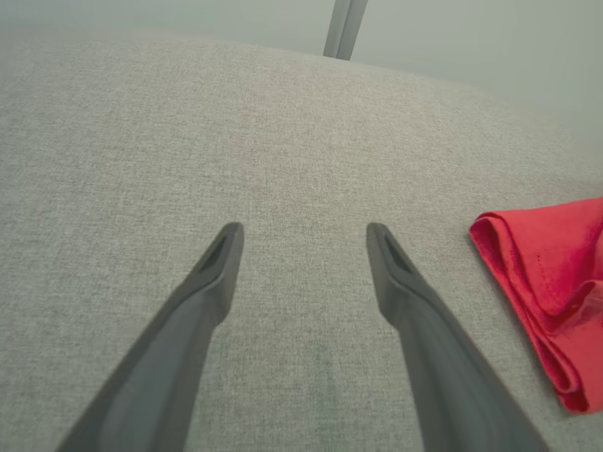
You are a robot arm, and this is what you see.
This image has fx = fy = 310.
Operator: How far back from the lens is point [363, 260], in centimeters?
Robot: About 18.0 centimeters.
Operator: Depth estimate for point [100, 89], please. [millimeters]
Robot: About 236 millimeters.
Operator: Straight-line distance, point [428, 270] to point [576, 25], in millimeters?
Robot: About 922 millimeters.
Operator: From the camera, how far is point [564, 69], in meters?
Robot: About 0.764 meters.
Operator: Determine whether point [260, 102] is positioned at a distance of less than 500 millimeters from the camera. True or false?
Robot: True.
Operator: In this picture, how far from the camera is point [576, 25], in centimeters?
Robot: About 68.2 centimeters.
